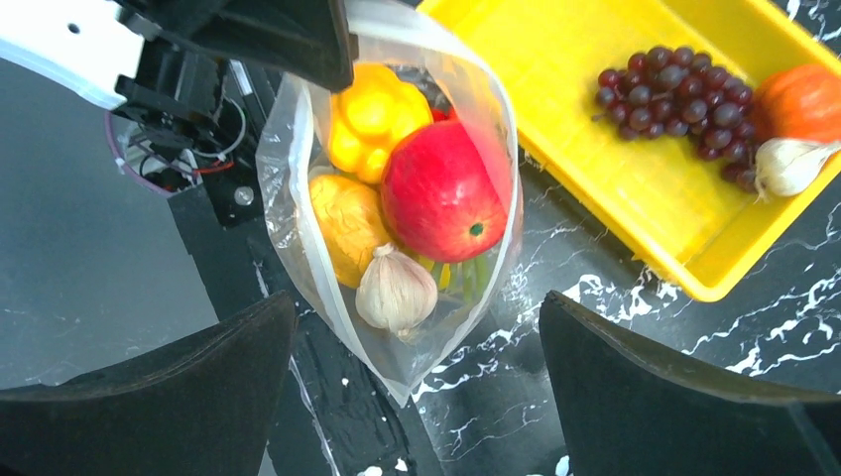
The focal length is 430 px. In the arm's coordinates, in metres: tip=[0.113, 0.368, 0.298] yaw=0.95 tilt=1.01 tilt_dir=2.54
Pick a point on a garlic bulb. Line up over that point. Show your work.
Garlic bulb: at (398, 288)
Spot straight below the gripper: (421, 299)
Gap right in the image ≈ -0.013 m
Gap up in the image ≈ 0.007 m
Image right, in the arm's axes = (cos(yaw), sin(yaw)) = (cos(0.95), sin(0.95)) = (0.582, 0.813)
Image up, in the arm's axes = (-sin(yaw), cos(yaw)) = (-0.813, 0.582)
Move = gap right × image right + gap up × image up = -0.013 × (0.582, 0.813) + 0.007 × (-0.813, 0.582) = (-0.013, -0.006) m
New position = tip + move = (0.113, 0.368) + (-0.013, -0.006) = (0.100, 0.362) m
Length of the move = √((-0.013)² + (-0.006)²) = 0.014 m
Lined up before the move (within 0.02 m)? 0.014 < 0.02, so yes
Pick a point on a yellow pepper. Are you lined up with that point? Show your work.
Yellow pepper: at (381, 108)
Spot straight below the gripper: (421, 299)
Gap right in the image ≈ -0.023 m
Gap up in the image ≈ 0.114 m
Image right, in the arm's axes = (cos(yaw), sin(yaw)) = (cos(0.95), sin(0.95)) = (0.582, 0.813)
Image up, in the arm's axes = (-sin(yaw), cos(yaw)) = (-0.813, 0.582)
Move = gap right × image right + gap up × image up = -0.023 × (0.582, 0.813) + 0.114 × (-0.813, 0.582) = (-0.106, 0.048) m
New position = tip + move = (0.113, 0.368) + (-0.106, 0.048) = (0.007, 0.416) m
Length of the move = √((-0.106)² + 0.048²) = 0.116 m
Lined up (within 0.02 m)? 0.116 ≥ 0.02, so no
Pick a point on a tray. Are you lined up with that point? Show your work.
Tray: at (696, 227)
Spot straight below the gripper: (421, 299)
Gap right in the image ≈ 0.272 m
Gap up in the image ≈ 0.069 m
Image right, in the arm's axes = (cos(yaw), sin(yaw)) = (cos(0.95), sin(0.95)) = (0.582, 0.813)
Image up, in the arm's axes = (-sin(yaw), cos(yaw)) = (-0.813, 0.582)
Move = gap right × image right + gap up × image up = 0.272 × (0.582, 0.813) + 0.069 × (-0.813, 0.582) = (0.102, 0.261) m
New position = tip + move = (0.113, 0.368) + (0.102, 0.261) = (0.215, 0.629) m
Length of the move = √(0.102² + 0.261²) = 0.280 m
Lined up (within 0.02 m)? 0.280 ≥ 0.02, so no
